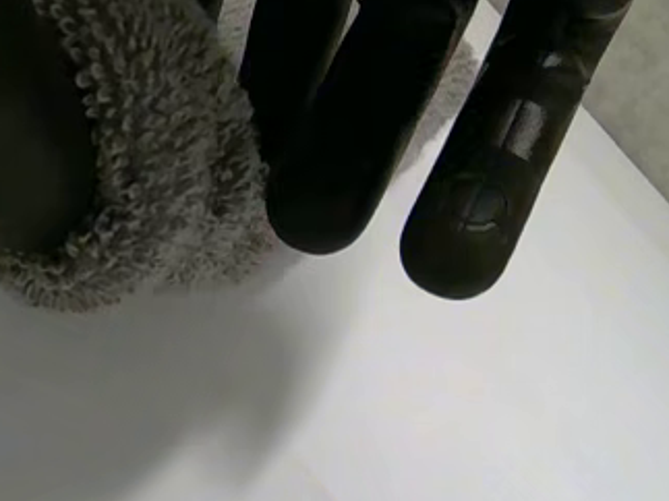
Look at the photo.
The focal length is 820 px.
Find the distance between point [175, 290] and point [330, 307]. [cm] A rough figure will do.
5 centimeters.

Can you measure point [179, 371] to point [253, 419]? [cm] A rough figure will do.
2 centimeters.

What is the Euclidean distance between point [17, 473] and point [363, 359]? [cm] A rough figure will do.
10 centimeters.

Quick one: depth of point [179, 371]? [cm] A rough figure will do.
14 centimeters.

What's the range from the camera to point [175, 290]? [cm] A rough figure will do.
15 centimeters.

